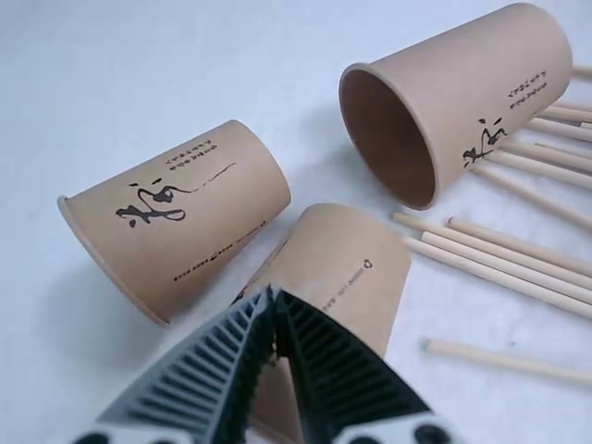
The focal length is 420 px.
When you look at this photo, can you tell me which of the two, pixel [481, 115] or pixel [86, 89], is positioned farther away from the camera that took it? pixel [86, 89]
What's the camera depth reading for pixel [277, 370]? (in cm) roughly 12.5 cm
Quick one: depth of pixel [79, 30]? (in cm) roughly 36.1 cm
